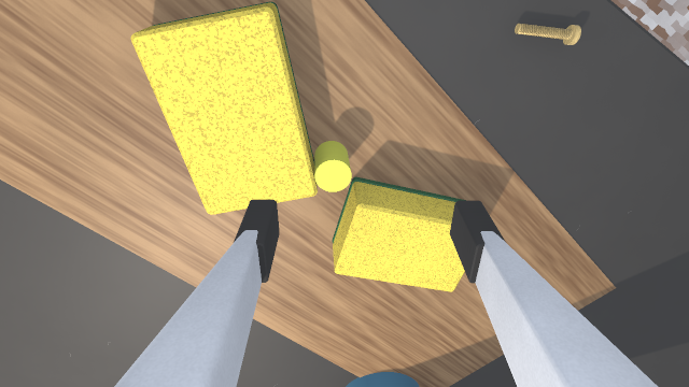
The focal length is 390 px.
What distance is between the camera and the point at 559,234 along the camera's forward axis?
325 mm

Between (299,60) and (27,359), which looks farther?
(27,359)

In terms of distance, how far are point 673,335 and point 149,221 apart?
53.0cm

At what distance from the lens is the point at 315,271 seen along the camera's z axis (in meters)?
0.327

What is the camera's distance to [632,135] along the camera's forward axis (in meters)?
0.282

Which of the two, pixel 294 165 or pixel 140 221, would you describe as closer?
pixel 294 165

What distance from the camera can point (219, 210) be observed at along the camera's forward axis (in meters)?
0.252

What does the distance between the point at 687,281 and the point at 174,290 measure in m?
0.474

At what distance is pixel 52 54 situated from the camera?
8.85 inches

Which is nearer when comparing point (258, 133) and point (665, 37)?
point (258, 133)

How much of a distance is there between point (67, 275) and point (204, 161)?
0.181 m

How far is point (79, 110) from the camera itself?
0.242 m

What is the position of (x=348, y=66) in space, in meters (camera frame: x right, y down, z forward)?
(0.002, -0.080, 0.240)

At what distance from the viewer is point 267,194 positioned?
0.248m

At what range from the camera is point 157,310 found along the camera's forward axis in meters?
0.338

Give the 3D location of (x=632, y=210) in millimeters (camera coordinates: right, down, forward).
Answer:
(238, 14, 318)

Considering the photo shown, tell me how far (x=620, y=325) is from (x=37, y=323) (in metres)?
0.555
